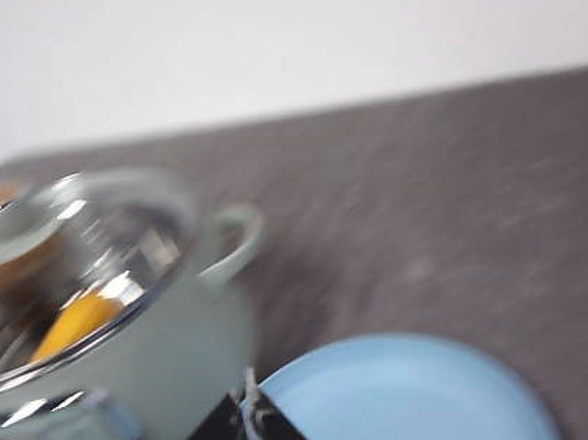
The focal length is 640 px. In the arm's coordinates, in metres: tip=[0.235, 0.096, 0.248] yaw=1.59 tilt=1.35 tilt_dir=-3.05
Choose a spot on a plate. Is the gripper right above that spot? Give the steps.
Plate: pixel (422, 436)
Going straight down, the gripper lands: below the image
Offset right in the image ≈ 0.045 m
Offset up in the image ≈ 0.175 m
Image right, in the arm's axes = (cos(yaw), sin(yaw)) = (cos(1.59), sin(1.59)) = (-0.019, 1.000)
Image up, in the arm's axes = (-sin(yaw), cos(yaw)) = (-1.000, -0.019)
Move = offset right × image right + offset up × image up = 0.045 × (-0.019, 1.000) + 0.175 × (-1.000, -0.019) = (-0.176, 0.042) m
Target = tip + move = (0.235, 0.096) + (-0.176, 0.042) = (0.059, 0.138) m
Length of the move = √((-0.176)² + 0.042²) = 0.181 m
Lined up (within 0.02 m)? 0.181 ≥ 0.02, so no
